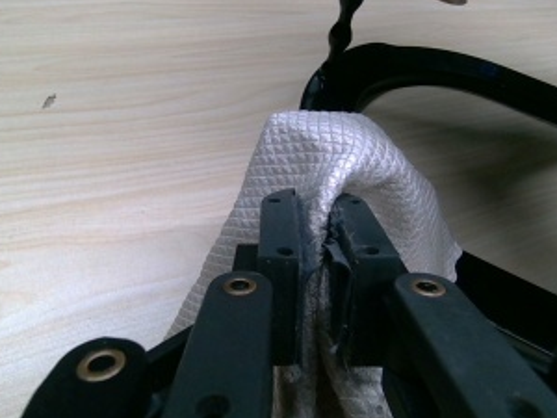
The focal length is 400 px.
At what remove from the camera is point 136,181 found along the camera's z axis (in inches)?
9.27

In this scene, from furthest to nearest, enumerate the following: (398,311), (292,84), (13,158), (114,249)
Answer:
(292,84) > (13,158) > (114,249) > (398,311)

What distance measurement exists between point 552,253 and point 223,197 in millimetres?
206

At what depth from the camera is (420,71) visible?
0.340 meters

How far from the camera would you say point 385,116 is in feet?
1.021

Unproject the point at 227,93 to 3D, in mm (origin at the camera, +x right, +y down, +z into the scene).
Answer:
(-38, -86, 299)

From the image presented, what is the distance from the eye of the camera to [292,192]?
0.380 ft

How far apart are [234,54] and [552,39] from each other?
370mm

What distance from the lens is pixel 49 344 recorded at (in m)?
0.174

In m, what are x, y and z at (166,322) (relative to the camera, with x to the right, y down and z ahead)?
(-0.052, 0.053, 0.187)

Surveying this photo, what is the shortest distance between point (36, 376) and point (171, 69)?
0.227m

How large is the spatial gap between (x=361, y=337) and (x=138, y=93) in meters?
0.257

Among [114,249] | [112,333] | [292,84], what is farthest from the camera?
[292,84]

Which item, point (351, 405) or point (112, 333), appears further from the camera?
point (112, 333)

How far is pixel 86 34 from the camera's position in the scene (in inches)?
12.60

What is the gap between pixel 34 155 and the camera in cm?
23.6

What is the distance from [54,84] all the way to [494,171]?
12.54 inches

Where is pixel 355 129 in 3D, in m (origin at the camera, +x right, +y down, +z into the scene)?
(0.025, -0.026, 0.133)

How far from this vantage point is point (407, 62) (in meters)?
0.338

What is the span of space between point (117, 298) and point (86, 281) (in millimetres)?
18

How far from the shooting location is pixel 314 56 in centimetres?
35.1

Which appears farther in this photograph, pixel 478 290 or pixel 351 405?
pixel 478 290

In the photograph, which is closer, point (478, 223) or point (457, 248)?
point (457, 248)
